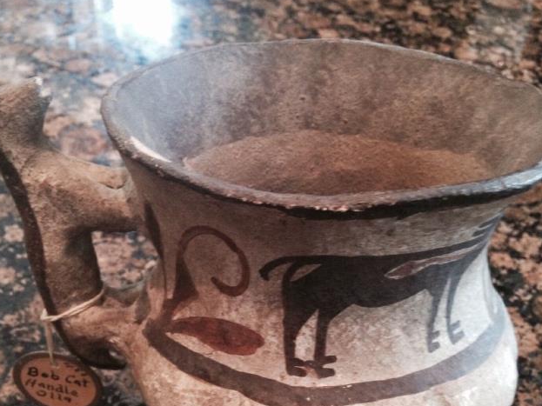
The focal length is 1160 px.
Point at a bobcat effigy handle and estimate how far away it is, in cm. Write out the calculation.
Pixel: (61, 216)
Edges: (11, 86), (116, 365)
Size in pixels = √((116 − 11)² + (365 − 86)²) = 298 px
Real size ≈ 8.6 cm
Depth = focal length × real size / size in pixels = 1160 × 8.6 / 298 = 33.5 cm
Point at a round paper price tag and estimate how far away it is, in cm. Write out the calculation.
Pixel: (57, 382)
Edges: (13, 368), (100, 396)
Size in pixels = √((100 − 13)² + (396 − 368)²) = 91 px
Real size ≈ 3.0 cm
Depth = focal length × real size / size in pixels = 1160 × 3.0 / 91 = 38.2 cm
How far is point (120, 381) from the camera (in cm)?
43.3
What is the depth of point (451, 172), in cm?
36.5
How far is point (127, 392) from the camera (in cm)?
42.7
